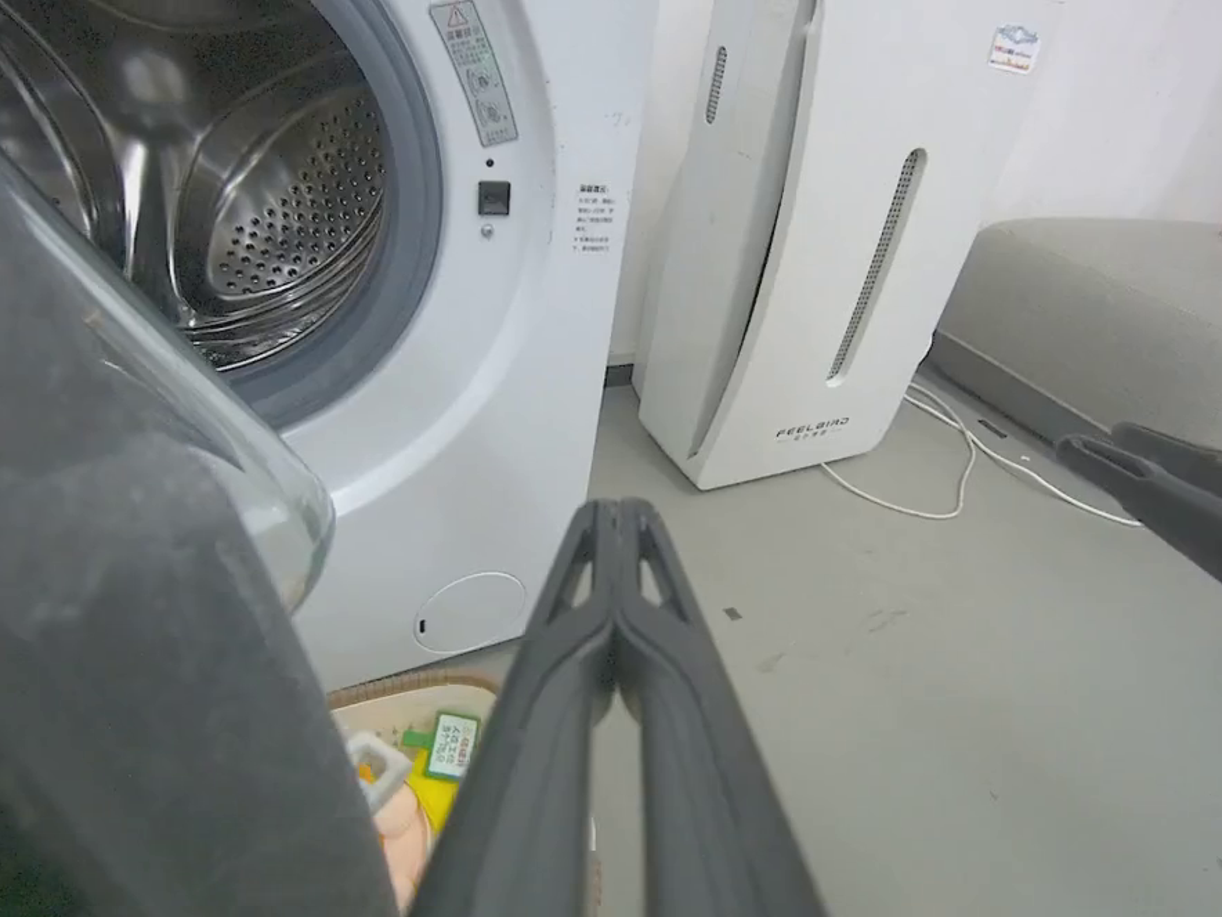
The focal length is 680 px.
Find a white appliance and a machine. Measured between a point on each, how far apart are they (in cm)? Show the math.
White appliance: pixel (866, 90), depth: about 69.8 cm
Machine: pixel (337, 166), depth: about 69.6 cm
Difference across the image: about 55.9 cm
Depth difference = 69.8 - 69.6 = 0.2 cm
Total distance = sqrt(difference across the image^2 + depth difference^2) = sqrt(55.9^2 + 0.2^2) = 55.9 cm
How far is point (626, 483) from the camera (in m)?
1.027
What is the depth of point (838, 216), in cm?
78.4
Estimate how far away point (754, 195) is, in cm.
77.7
